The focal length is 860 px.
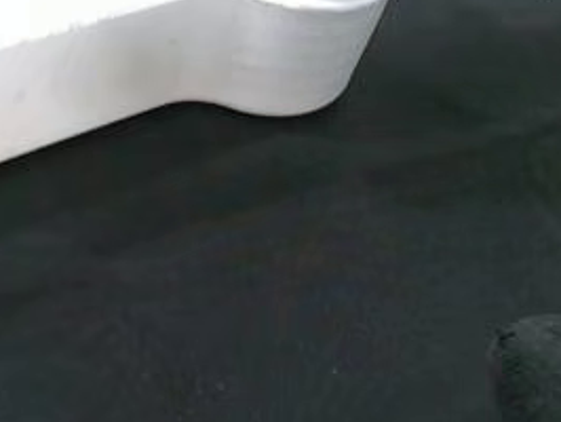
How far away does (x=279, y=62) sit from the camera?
20.6 cm

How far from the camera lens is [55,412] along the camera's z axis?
0.15 metres

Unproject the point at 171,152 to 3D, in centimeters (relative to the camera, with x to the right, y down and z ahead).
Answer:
(-2.6, -1.4, 20.4)

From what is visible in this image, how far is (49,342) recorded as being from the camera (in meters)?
0.16

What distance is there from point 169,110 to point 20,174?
4.2 cm

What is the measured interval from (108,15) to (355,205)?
0.07 m

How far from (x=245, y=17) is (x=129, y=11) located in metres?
0.03

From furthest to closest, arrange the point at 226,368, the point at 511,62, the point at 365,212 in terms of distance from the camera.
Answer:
the point at 511,62
the point at 365,212
the point at 226,368

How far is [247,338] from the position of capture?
0.575ft

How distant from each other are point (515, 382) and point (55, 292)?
0.345ft

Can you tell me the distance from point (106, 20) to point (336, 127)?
6.7 cm

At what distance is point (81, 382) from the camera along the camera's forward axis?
0.526 feet

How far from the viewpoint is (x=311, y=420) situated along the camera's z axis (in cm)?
16.6

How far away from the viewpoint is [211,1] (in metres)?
0.19

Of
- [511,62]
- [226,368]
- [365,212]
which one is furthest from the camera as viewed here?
[511,62]

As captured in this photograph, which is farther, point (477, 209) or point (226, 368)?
point (477, 209)

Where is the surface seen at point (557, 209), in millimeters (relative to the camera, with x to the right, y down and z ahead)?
(67, 0, 219)

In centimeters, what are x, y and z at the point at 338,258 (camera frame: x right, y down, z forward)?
(1.2, 1.1, 19.4)

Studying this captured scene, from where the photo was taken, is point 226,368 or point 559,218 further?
point 559,218

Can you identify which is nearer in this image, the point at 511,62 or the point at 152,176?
the point at 152,176

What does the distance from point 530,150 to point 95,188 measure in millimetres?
113

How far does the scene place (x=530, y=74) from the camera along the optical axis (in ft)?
0.83

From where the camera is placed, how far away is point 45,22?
0.18 meters
